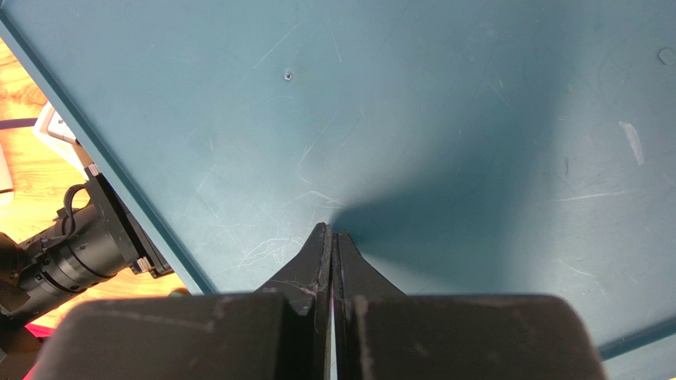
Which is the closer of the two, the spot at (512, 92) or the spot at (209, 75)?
spot at (512, 92)
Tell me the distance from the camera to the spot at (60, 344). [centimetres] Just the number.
3.2
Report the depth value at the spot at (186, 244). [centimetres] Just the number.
19.5
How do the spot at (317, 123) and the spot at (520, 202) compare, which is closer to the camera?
spot at (520, 202)
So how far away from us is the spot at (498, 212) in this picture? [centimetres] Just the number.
13.4
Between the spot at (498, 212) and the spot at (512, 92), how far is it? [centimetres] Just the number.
4.3
